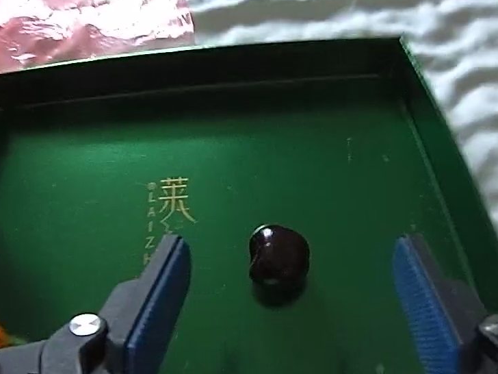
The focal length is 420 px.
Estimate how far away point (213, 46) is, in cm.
26.3
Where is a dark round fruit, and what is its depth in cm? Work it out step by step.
Location: (279, 255)
Edge pixels: (249, 265), (310, 265)
Span in pixels = 310 − 249 = 61 px
Actual span ≈ 2.7 cm
Distance from the camera = focal length × actual span ÷ span in pixels = 420 × 2.7 ÷ 61 = 18.6 cm
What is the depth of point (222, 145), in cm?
24.8
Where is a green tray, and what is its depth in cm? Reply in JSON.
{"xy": [64, 187], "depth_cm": 22.1}
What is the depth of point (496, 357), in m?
0.066
